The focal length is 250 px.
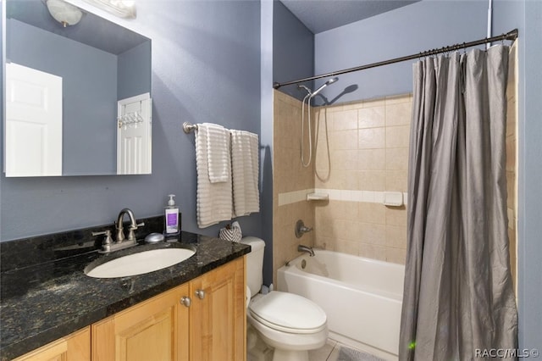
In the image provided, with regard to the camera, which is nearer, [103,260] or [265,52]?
[103,260]

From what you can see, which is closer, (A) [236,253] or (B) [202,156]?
(A) [236,253]

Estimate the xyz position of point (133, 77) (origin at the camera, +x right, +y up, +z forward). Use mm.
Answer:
(-658, 492, 1195)

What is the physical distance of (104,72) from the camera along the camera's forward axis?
3.63ft

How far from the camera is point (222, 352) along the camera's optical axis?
1.01 m

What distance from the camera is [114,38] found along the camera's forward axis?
112cm

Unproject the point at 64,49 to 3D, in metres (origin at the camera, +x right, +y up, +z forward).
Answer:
(-0.82, 0.52, 0.99)

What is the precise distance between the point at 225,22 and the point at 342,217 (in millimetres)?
1890

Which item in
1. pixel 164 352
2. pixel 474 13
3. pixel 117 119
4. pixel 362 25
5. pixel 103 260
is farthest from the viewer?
pixel 362 25

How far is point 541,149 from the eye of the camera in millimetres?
981

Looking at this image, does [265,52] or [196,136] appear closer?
[196,136]

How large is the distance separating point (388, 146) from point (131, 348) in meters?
2.19

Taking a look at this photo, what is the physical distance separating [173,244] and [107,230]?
274mm

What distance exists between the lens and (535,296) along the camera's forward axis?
3.30 ft

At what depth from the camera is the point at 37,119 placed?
920 mm

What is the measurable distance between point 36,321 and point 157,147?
2.96 ft

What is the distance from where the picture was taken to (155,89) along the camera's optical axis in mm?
1292

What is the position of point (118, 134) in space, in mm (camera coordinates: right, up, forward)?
(-705, 213, 1153)

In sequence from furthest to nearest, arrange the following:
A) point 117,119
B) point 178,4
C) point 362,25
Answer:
1. point 362,25
2. point 178,4
3. point 117,119

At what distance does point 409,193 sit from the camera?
4.75 ft

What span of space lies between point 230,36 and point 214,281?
1.61 m

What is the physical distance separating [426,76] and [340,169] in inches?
44.5

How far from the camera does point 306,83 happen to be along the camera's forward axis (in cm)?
242
